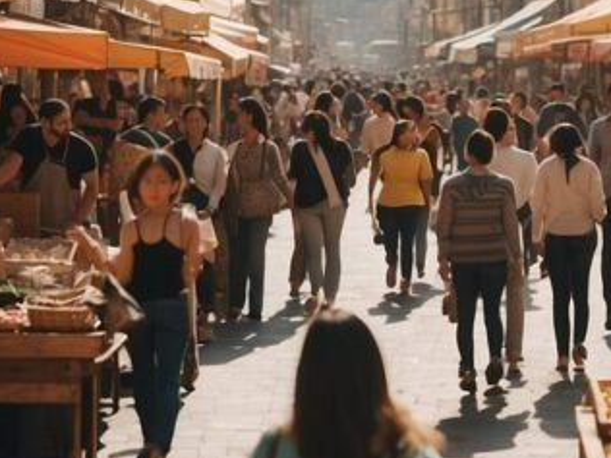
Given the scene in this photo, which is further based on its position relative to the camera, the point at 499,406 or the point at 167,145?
the point at 167,145

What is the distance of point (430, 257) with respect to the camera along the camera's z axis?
2473 cm

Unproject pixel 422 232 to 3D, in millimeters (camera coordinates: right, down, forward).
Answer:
(1255, 42, 19282)

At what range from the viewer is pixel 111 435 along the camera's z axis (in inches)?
482

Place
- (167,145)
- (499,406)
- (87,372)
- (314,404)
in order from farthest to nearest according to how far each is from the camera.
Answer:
(167,145)
(499,406)
(87,372)
(314,404)

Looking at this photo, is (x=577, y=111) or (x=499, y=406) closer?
(x=499, y=406)

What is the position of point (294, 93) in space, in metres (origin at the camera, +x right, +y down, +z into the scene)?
(-0.27, -3.50, 46.56)

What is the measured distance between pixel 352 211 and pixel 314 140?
16.9 m

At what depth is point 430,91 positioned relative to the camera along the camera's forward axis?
1993 inches

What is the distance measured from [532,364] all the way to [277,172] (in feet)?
10.9

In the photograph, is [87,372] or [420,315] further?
[420,315]

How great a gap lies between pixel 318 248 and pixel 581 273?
4106 mm

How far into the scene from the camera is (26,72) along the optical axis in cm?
2937

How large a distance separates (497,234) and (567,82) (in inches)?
2137

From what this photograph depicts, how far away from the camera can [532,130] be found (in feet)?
90.5

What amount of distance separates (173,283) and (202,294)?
617 centimetres

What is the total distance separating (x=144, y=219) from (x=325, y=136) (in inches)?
269

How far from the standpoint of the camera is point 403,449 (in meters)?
4.86

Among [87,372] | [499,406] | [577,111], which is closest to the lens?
[87,372]

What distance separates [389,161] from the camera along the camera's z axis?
17314mm

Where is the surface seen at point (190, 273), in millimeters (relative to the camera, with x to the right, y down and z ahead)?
(-679, 261, 10742)

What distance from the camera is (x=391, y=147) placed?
17385 mm

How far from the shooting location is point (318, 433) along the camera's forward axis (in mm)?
4783
